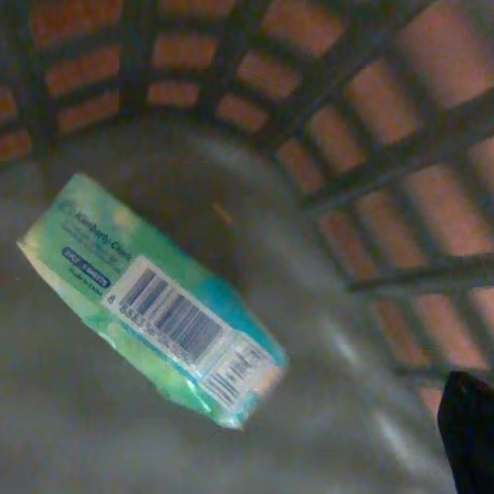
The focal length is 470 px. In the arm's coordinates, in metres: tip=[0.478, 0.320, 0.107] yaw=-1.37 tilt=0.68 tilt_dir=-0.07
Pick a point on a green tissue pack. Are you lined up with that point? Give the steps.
Green tissue pack: pixel (161, 308)
Where the gripper would land if lowered straight down: (186, 385)
Gap right in the picture: about -0.007 m
Gap up in the picture: about 0.020 m
Picture right, in the arm's axes = (cos(yaw), sin(yaw)) = (cos(-1.37), sin(-1.37)) = (0.199, -0.980)
Picture up, in the arm's axes = (-sin(yaw), cos(yaw)) = (0.980, 0.199)
Move = gap right * picture right + gap up * picture up = -0.007 * (0.199, -0.980) + 0.020 * (0.980, 0.199) = (0.018, 0.011) m
Goal = tip + move = (0.478, 0.320) + (0.018, 0.011) = (0.496, 0.331) m
Length of the move = sqrt(0.018^2 + 0.011^2) = 0.021 m
Lined up (within 0.02 m)? 0.021 >= 0.02, so no
